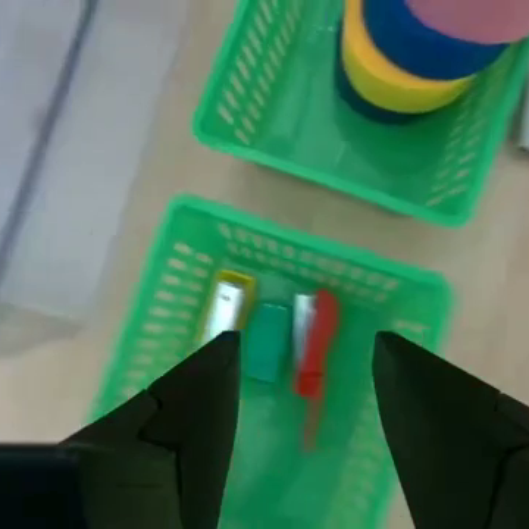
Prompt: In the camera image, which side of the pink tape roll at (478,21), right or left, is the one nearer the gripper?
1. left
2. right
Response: 1

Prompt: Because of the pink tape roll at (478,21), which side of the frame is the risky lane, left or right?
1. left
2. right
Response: 2

